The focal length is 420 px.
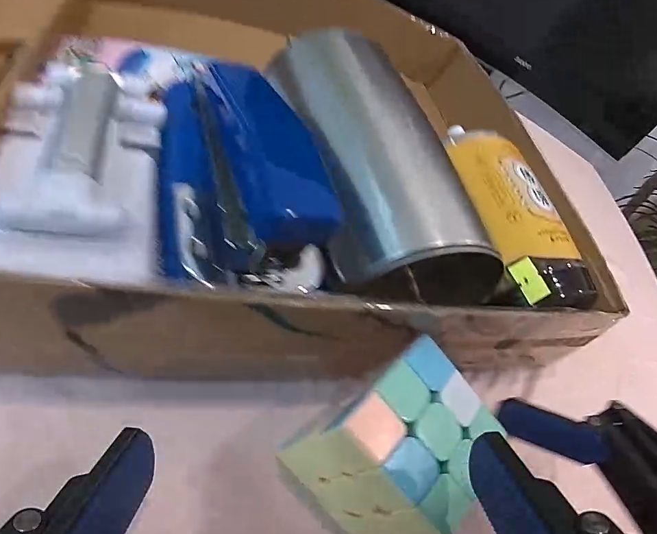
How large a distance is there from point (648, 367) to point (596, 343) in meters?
0.155

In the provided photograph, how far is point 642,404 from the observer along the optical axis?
0.344 metres

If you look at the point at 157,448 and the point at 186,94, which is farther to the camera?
the point at 186,94

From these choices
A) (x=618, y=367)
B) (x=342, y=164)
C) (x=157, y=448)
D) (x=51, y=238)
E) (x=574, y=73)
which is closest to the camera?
(x=51, y=238)

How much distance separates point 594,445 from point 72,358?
0.219m

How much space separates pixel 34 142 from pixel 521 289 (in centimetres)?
21.4

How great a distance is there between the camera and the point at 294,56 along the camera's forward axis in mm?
206

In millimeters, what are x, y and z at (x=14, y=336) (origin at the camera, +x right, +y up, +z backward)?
(-98, -20, -103)

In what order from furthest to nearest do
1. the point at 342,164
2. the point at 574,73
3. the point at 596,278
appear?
the point at 574,73, the point at 596,278, the point at 342,164

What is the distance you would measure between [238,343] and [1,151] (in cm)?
11.6

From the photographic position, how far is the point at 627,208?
3.962ft

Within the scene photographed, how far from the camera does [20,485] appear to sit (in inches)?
4.18

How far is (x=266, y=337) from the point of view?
0.139 m

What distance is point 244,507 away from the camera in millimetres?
144

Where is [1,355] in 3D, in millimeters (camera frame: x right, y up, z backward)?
(-115, -28, -111)

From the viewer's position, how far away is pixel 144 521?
0.124m

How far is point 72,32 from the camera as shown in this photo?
0.717ft

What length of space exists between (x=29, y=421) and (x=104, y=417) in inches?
1.23

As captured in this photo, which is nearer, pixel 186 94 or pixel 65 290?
pixel 65 290

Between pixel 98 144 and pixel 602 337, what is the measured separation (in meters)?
0.447

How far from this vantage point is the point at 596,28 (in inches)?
27.78

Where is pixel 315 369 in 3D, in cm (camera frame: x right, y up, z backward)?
(-0.6, -4.5, -17.9)

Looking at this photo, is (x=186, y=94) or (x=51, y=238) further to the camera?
(x=186, y=94)
